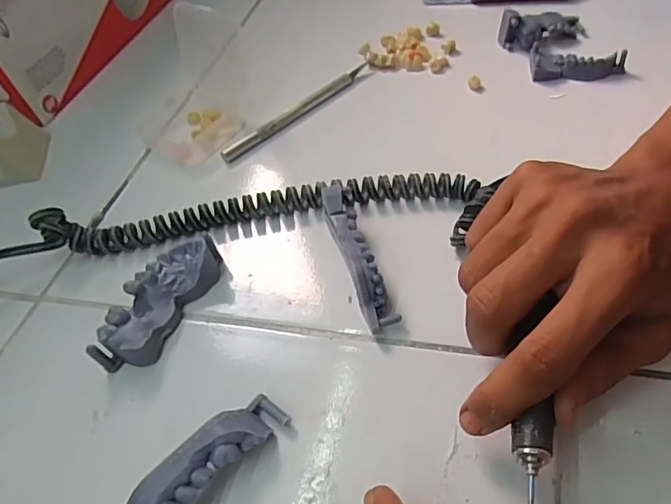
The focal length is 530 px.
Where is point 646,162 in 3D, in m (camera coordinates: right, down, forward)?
(0.164, -0.047, 0.252)

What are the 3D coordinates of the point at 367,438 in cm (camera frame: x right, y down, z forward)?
(1.7, 8.5, 24.4)

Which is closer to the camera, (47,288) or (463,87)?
(47,288)

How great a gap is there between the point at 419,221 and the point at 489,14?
0.255 meters

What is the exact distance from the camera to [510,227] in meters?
0.231

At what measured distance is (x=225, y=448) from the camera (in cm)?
23.8

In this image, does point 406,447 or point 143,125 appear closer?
point 406,447

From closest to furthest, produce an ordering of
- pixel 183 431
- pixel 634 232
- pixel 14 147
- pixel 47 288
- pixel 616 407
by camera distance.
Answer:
pixel 634 232
pixel 616 407
pixel 183 431
pixel 47 288
pixel 14 147

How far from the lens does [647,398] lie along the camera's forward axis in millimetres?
226

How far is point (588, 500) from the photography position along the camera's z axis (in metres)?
0.208

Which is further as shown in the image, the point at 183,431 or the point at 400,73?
the point at 400,73

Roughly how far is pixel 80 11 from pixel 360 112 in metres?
0.218

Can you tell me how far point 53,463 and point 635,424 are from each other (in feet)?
0.861

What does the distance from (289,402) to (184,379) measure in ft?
0.182

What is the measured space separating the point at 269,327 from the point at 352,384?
58 mm

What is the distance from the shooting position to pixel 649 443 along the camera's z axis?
0.705 feet

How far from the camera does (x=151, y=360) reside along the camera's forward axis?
293 millimetres

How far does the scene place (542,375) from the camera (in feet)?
0.622

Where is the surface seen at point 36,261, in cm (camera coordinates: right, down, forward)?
(-16.4, 0.5, 34.6)

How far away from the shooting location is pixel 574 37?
41.5 cm

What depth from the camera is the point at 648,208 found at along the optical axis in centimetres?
21.4

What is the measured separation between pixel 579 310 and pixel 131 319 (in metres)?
0.214

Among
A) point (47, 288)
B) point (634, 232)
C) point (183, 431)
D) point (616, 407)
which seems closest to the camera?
point (634, 232)
